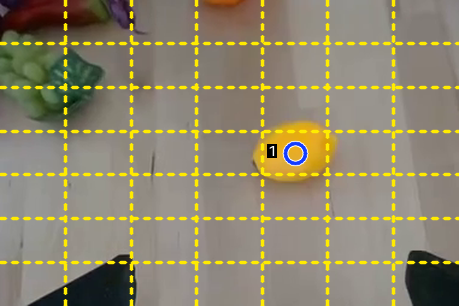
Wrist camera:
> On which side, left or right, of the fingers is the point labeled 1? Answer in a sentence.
To grasp the point labeled 1, the jaws have to slide right.
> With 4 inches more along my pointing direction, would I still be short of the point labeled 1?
Yes
